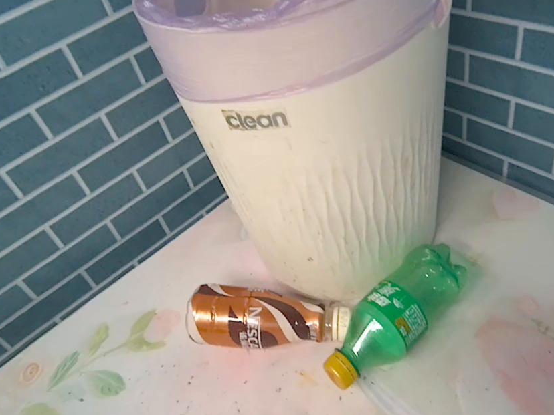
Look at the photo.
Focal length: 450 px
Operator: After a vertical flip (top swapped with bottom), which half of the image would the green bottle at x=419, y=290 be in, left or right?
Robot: right
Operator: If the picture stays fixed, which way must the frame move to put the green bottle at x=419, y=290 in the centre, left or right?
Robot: right
